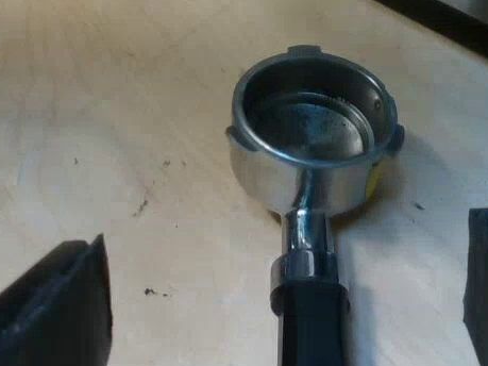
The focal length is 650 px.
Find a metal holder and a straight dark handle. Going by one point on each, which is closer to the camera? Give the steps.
Metal holder: pixel (312, 132), depth: about 26.4 cm
Straight dark handle: pixel (312, 308), depth: about 20.3 cm
Depths: 20.3 < 26.4
Closer: straight dark handle
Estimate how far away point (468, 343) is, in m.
0.216
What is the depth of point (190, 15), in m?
0.337
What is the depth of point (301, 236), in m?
0.222
